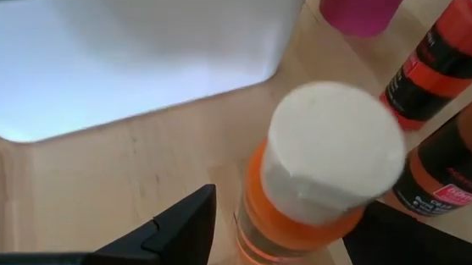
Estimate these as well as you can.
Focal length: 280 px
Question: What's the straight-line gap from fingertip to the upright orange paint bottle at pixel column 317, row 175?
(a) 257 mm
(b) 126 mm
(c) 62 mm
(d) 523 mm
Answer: c

